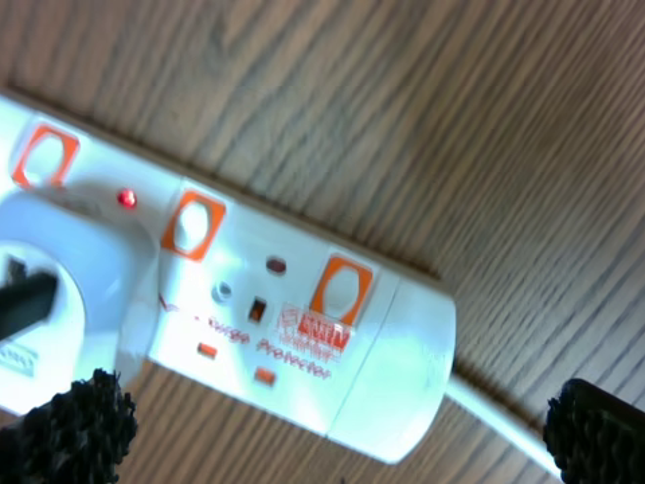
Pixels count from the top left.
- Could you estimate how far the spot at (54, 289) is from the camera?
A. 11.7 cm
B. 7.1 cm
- A.
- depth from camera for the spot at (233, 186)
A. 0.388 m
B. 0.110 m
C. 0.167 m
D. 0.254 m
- C.
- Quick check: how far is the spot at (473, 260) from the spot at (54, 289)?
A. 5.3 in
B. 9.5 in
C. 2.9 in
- A.
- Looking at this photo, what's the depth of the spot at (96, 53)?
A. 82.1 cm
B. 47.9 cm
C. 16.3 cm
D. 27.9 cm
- C.
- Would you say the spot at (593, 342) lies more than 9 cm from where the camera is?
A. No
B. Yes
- B.
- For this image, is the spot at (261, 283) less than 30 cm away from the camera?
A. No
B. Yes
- B.
